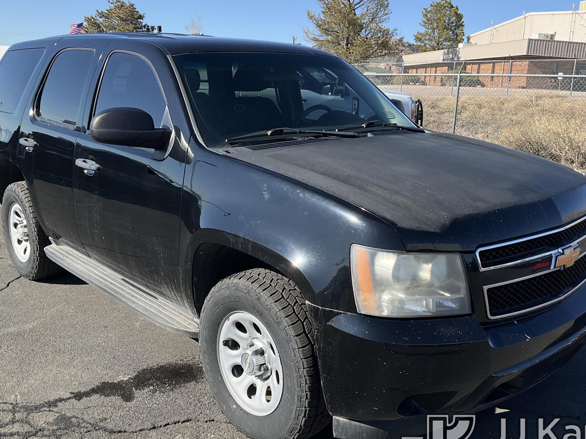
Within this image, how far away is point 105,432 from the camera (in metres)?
2.90

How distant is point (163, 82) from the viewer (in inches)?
131

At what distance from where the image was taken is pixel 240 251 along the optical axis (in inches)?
108

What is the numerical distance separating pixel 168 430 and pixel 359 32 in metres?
46.2

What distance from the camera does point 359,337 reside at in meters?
2.25

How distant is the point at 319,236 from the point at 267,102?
141 centimetres

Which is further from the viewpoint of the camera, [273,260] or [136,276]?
[136,276]

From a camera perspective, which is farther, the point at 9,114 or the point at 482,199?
the point at 9,114

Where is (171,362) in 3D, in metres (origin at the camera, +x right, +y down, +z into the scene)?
(-0.75, 0.89, 3.63)

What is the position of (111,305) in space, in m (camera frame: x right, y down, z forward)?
(-1.40, 0.66, 4.55)

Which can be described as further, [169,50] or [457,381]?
[169,50]

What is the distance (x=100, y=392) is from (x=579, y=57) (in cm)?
5406

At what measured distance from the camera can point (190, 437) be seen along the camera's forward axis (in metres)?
2.87

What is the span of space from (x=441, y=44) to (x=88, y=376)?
60969 mm

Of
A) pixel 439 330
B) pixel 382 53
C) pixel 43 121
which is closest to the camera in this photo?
pixel 439 330

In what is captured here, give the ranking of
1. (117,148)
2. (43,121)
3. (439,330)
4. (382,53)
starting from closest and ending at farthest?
1. (439,330)
2. (117,148)
3. (43,121)
4. (382,53)

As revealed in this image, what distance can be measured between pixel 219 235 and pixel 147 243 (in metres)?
0.72

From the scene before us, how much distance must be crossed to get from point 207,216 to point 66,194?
1.59 meters

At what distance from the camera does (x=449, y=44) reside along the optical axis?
195ft

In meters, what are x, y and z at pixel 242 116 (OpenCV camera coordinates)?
(-0.29, -0.59, 3.33)

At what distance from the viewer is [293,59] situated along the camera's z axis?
156 inches

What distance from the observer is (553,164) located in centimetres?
335

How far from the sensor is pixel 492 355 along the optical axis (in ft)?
7.56
